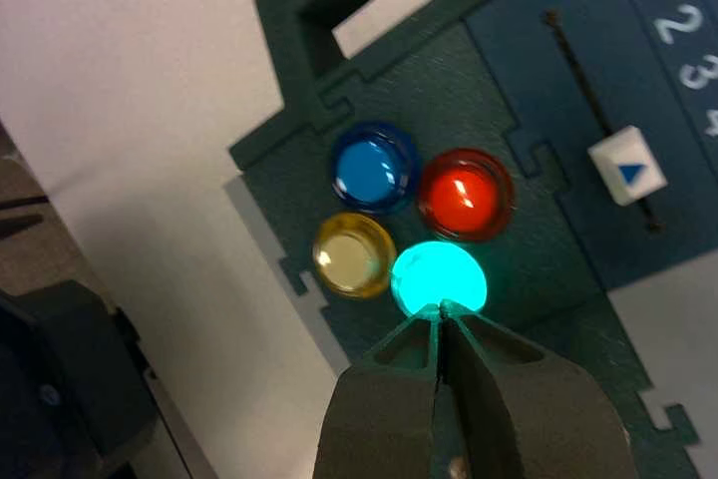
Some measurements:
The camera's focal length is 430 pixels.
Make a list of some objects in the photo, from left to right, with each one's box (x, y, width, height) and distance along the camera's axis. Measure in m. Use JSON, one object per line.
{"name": "glowing cyan button", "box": [313, 214, 82, 84], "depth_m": 0.151}
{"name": "yellow button", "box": [317, 234, 63, 56], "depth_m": 0.152}
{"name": "glowing cyan button", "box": [333, 123, 87, 90], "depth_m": 0.141}
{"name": "blue button", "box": [336, 140, 65, 64], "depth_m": 0.142}
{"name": "glowing cyan button", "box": [391, 241, 97, 75], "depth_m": 0.145}
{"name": "red button", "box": [418, 149, 95, 92], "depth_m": 0.136}

